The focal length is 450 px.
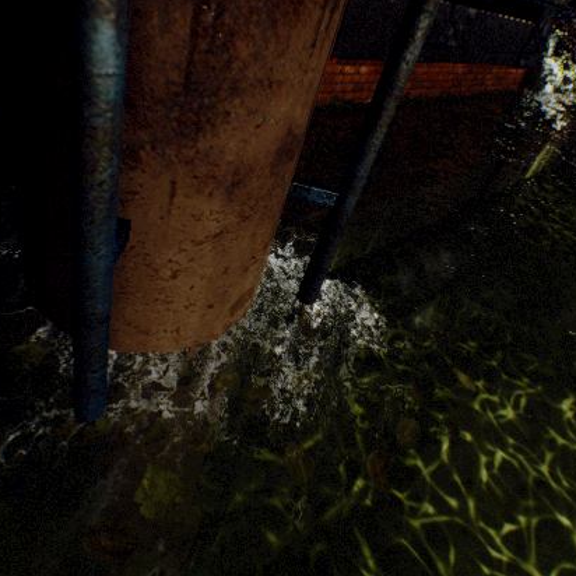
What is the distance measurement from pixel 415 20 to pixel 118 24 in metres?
1.02

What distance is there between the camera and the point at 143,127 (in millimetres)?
1139

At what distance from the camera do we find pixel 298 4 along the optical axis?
3.46 feet

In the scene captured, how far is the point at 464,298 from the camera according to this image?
9.46 m

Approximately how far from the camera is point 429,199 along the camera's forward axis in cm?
891

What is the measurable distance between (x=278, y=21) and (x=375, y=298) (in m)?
7.30

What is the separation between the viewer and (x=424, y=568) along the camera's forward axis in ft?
18.1

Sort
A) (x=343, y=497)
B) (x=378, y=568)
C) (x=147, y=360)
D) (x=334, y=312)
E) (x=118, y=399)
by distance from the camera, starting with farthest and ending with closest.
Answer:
(x=334, y=312)
(x=343, y=497)
(x=378, y=568)
(x=118, y=399)
(x=147, y=360)

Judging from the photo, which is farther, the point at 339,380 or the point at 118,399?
the point at 339,380

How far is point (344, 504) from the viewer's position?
19.1 feet

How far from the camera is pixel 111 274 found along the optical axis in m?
1.13

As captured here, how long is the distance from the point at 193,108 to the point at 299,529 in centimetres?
531

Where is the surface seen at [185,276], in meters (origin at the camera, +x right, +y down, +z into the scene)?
(-0.35, -0.05, 1.53)

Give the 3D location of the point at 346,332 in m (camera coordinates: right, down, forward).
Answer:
(0.94, 0.68, 7.41)

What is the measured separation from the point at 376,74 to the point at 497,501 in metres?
6.01

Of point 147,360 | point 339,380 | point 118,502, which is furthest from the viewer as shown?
point 339,380

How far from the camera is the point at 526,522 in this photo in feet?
21.4

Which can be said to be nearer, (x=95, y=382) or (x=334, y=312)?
(x=95, y=382)

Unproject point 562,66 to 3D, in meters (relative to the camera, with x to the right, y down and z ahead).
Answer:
(6.15, -4.98, 9.49)

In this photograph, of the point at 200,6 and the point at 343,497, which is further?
the point at 343,497

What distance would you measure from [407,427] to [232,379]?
72 cm

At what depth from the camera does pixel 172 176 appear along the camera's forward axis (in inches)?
49.4

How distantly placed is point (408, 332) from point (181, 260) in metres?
7.18
